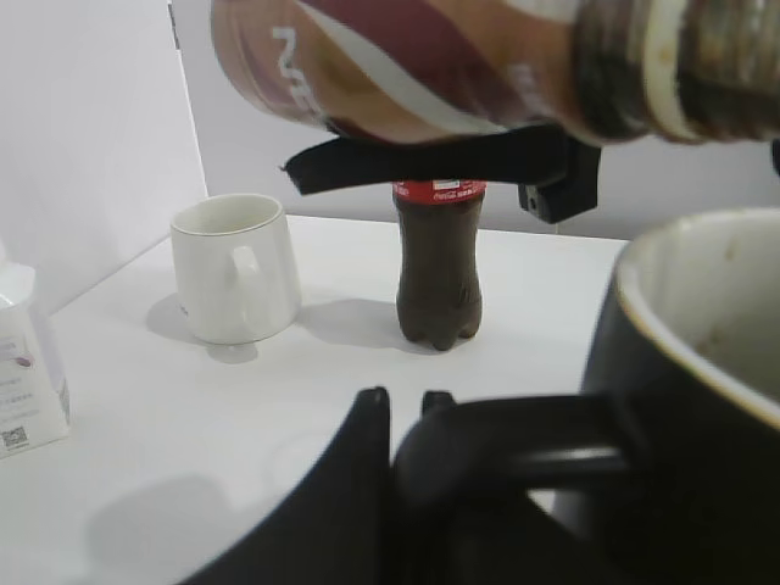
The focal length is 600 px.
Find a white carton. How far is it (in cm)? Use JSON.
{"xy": [24, 379], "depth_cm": 33.8}
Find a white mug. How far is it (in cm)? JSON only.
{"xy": [234, 269], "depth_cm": 41.9}
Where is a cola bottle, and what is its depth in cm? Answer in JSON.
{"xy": [438, 261], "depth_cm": 40.5}
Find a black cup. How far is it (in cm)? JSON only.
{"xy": [695, 404], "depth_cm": 6.5}
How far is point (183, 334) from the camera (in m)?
0.463
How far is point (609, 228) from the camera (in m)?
0.615
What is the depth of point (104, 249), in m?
0.555
